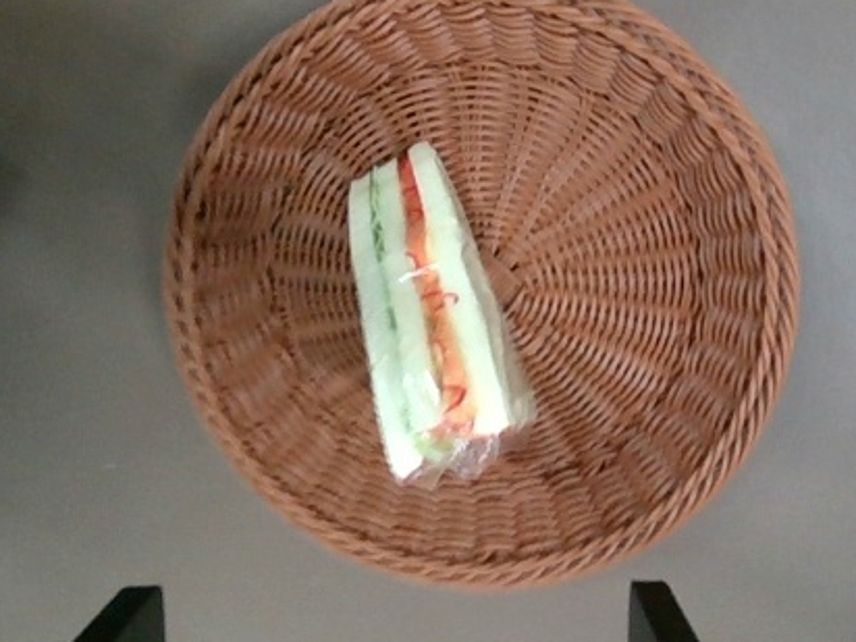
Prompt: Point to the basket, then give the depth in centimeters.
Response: <674, 188>, 40.0 centimetres

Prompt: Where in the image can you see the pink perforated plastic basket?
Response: I can't see the pink perforated plastic basket here.

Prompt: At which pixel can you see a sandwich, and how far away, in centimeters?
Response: <433, 312>, 33.0 centimetres

